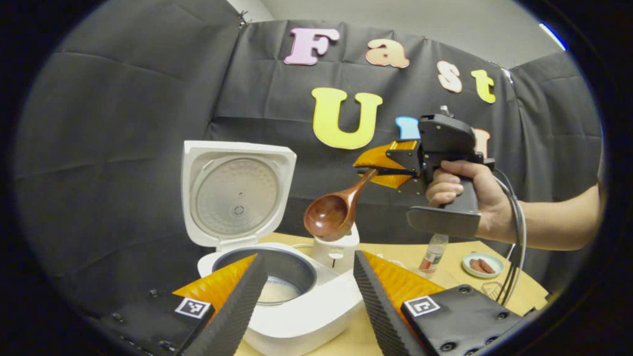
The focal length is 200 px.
I'd like the distance from the camera to the small bottle located at 434,251. Answer in cm. 54.5
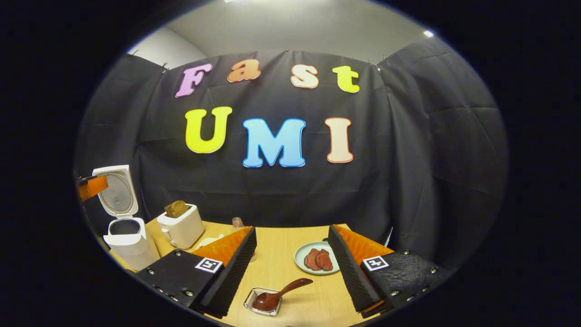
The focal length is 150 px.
I'd like the distance from the camera to point 357,84. Answer in cm. 82.4
